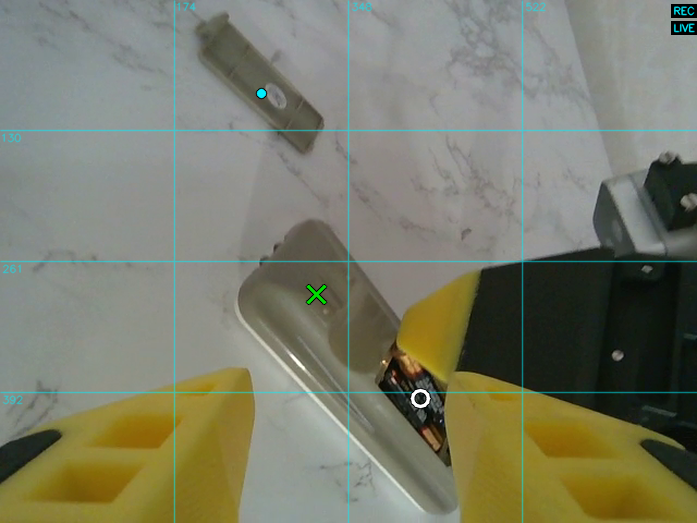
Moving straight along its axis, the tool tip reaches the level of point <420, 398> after fifty-one millimetres.
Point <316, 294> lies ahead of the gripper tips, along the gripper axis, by fifty millimetres.
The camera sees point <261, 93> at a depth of one hundred seventy-two millimetres.
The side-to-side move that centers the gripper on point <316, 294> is twelve millimetres left.
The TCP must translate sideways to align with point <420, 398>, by twenty-seven millimetres right.
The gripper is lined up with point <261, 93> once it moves thirty-eight millimetres left and forty-seven millimetres up.
